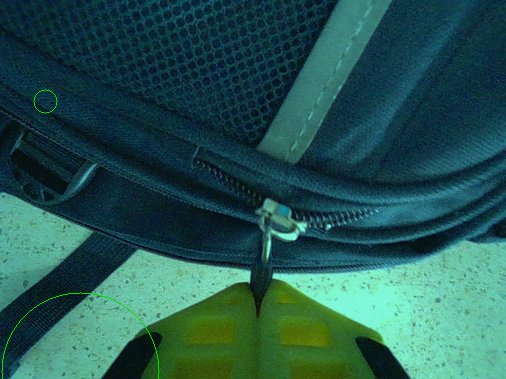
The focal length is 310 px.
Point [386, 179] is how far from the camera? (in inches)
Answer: 3.7
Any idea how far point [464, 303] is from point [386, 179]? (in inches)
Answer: 6.9
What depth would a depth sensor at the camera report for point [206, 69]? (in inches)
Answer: 3.5
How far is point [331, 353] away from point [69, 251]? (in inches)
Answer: 6.7
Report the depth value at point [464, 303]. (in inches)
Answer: 8.2
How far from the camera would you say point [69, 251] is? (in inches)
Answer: 7.0
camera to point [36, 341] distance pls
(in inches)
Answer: 7.0
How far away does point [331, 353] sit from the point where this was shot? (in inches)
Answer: 2.3
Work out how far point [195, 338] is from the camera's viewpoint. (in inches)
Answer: 2.8
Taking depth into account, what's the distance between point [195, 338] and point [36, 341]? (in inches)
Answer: 6.5
